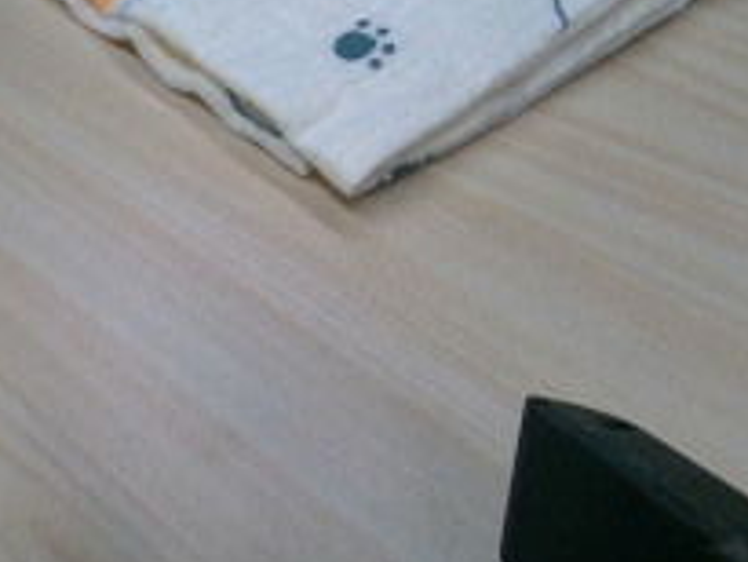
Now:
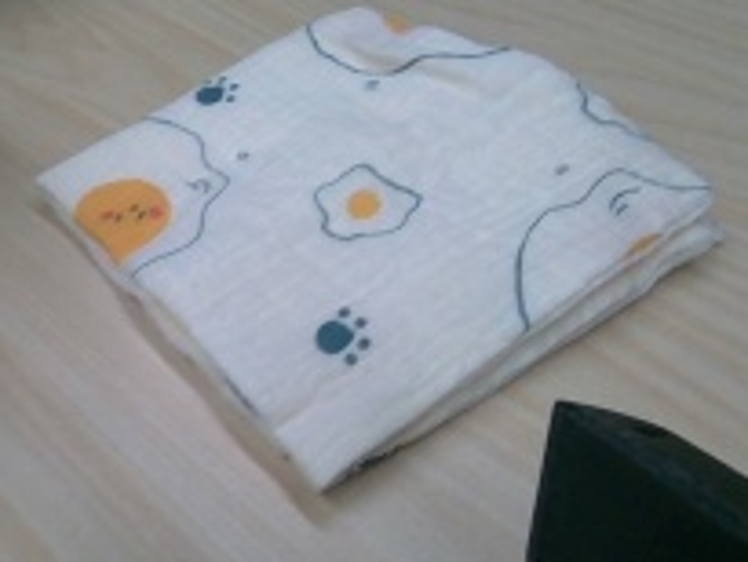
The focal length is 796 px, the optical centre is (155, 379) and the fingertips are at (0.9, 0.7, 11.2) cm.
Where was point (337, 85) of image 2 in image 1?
out of view
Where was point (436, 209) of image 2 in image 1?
out of view
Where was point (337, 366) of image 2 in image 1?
[361, 71]
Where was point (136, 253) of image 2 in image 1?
out of view
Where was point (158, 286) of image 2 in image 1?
[153, 13]
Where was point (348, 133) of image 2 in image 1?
out of view
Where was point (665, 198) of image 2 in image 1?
out of view
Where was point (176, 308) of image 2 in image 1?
[175, 32]
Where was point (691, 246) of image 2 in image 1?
out of view
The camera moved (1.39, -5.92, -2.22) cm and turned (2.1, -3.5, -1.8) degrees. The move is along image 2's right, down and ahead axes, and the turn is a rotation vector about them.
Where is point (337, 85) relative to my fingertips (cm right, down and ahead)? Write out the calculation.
Match in image 1: out of view, so can't triangulate
Estimated depth ~ 26.8 cm
Right of the camera = (x - centre x) * depth / focal length = (337 - 155) * 26.8 / 796 = 6.1 cm
Down from the camera = (y - centre y) * depth / focal length = (85 - 379) * 26.8 / 796 = -9.9 cm
From the fingertips = (right, down, depth) - fingertips = (6.1, -9.9, 26.8) - (0.9, 0.7, 11.2) = (5.2, -10.6, 15.6) cm
Between the fingers? no
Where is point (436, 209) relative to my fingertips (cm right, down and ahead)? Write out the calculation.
Match in image 1: out of view, so can't triangulate
Estimated depth ~ 22.8 cm
Right of the camera = (x - centre x) * depth / focal length = (436 - 155) * 22.8 / 796 = 8.0 cm
Down from the camera = (y - centre y) * depth / focal length = (209 - 379) * 22.8 / 796 = -4.9 cm
From the fingertips = (right, down, depth) - fingertips = (8.0, -4.9, 22.8) - (0.9, 0.7, 11.2) = (7.1, -5.6, 11.6) cm
Between the fingers? no
